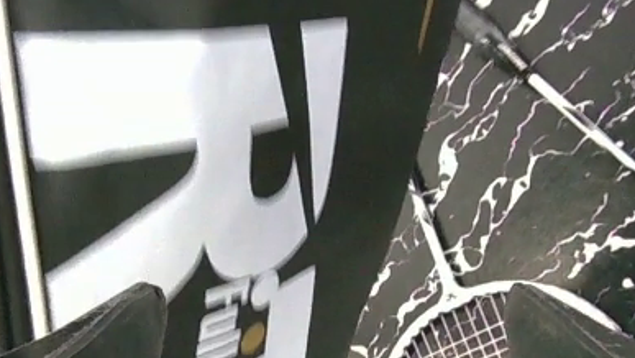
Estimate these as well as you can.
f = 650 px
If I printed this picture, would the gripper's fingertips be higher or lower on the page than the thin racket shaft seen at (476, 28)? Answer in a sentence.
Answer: The gripper's fingertips are lower in the picture.
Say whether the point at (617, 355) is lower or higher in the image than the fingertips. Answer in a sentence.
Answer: In the image, the point at (617, 355) appears lower than the fingertips.
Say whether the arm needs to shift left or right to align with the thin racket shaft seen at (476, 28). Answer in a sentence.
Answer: The lateral correction needed for the thin racket shaft seen at (476, 28) is to the right.
